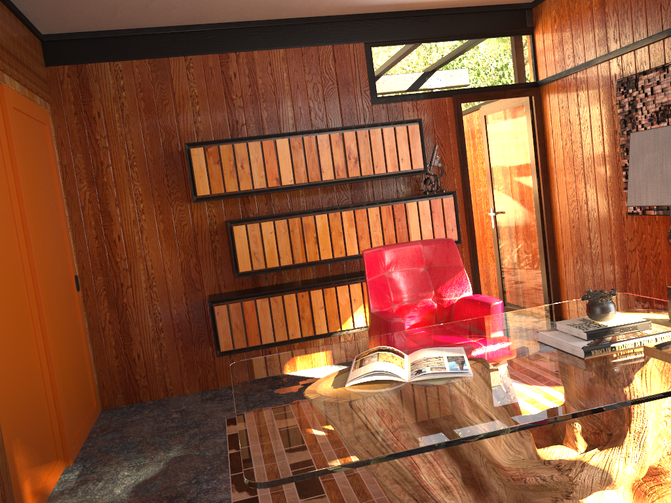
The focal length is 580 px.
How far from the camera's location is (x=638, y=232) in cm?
379

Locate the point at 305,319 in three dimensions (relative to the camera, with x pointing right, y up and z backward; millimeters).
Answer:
(-211, -474, -4026)

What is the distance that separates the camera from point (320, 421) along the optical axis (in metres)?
1.68

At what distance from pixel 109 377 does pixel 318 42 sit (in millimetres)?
2826

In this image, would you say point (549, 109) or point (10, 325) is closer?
point (10, 325)

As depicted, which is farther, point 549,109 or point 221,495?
point 549,109

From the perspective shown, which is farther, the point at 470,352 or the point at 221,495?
the point at 221,495

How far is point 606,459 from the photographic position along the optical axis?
2035mm

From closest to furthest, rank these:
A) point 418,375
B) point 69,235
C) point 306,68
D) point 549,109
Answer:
point 418,375 → point 69,235 → point 306,68 → point 549,109

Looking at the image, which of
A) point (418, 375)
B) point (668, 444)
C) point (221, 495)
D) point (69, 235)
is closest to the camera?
point (418, 375)

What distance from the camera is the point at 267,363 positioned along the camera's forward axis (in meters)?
2.38

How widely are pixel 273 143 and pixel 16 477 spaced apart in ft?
7.87

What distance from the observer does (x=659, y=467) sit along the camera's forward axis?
208cm

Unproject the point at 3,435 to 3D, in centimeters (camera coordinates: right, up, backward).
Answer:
(-140, -78, -245)

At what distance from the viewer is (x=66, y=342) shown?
349cm

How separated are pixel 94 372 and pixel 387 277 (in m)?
2.19

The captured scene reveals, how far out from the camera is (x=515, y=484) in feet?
6.35

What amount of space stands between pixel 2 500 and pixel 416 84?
12.0 feet

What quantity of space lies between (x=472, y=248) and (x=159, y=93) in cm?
260

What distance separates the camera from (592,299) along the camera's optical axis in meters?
2.08

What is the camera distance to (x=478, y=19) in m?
4.48

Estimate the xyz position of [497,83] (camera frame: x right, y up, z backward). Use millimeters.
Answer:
(1278, 1324, -4578)

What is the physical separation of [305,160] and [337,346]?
183 centimetres
